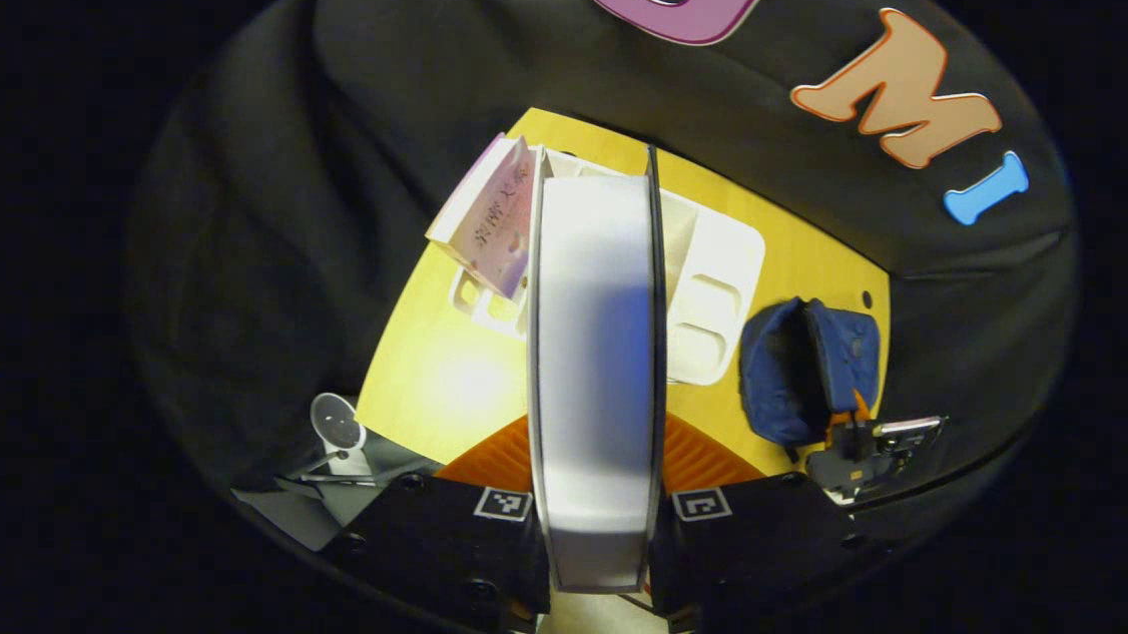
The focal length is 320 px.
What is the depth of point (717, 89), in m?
0.383
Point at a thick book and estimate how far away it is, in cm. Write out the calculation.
Pixel: (596, 344)
Edges: (530, 372), (666, 372)
Span in pixels = 666 - 530 = 136 px
True span ≈ 4.2 cm
Distance = focal length × true span / span in pixels = 320 × 4.2 / 136 = 9.9 cm
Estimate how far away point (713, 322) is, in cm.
37.0
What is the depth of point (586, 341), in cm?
9.8
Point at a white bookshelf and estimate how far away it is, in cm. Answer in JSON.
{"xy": [719, 293], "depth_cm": 38.1}
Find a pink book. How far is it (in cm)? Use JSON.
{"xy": [494, 213], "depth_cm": 31.0}
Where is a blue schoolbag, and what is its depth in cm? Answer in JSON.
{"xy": [804, 369], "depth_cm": 50.5}
